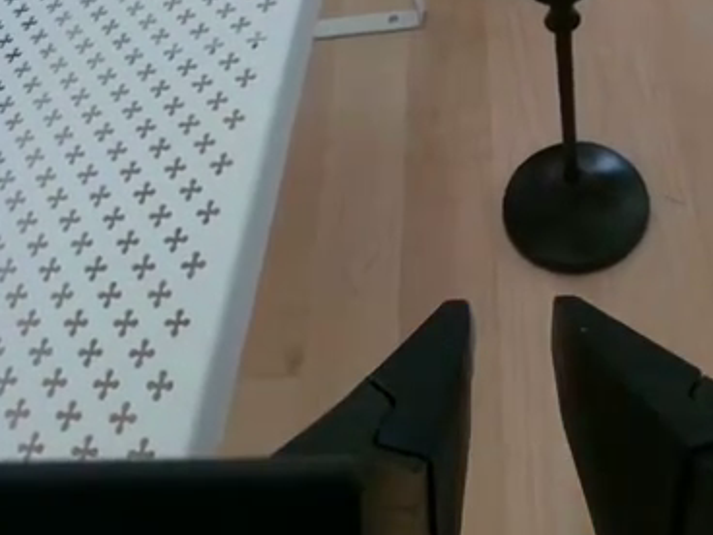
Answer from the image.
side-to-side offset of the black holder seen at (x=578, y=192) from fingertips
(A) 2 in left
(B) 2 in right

(B)

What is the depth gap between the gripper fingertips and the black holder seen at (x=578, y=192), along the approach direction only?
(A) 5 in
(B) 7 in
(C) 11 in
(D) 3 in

(B)

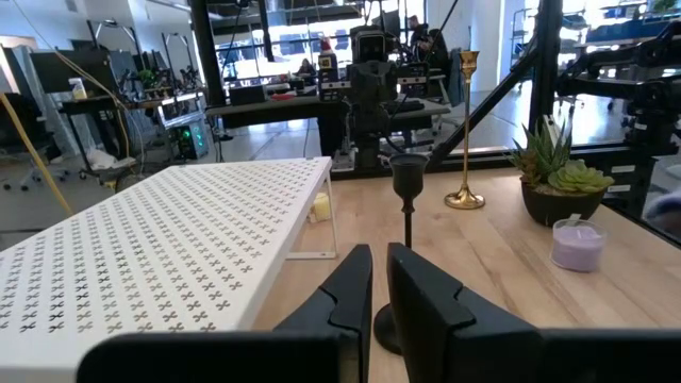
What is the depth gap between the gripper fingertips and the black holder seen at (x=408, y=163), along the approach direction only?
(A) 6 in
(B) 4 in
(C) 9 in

(A)

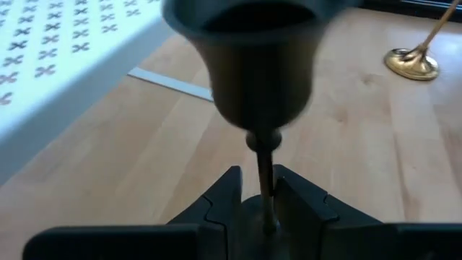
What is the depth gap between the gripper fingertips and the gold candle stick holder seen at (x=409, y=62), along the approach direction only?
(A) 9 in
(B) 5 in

(A)

